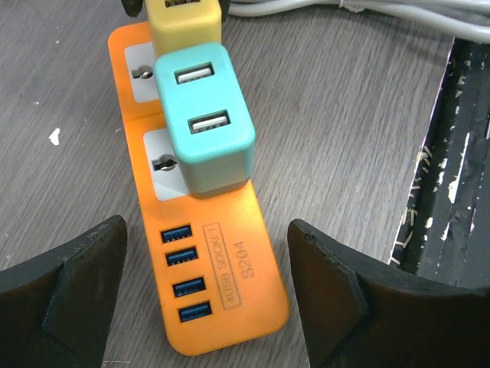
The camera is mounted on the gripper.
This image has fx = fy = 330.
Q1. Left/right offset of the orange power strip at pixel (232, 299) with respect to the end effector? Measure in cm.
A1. 1.0 cm right

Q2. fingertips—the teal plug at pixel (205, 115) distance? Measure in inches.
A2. About 2.5 in

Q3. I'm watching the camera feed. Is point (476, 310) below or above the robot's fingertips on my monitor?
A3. Below

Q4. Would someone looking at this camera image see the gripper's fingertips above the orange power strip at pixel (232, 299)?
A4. Yes

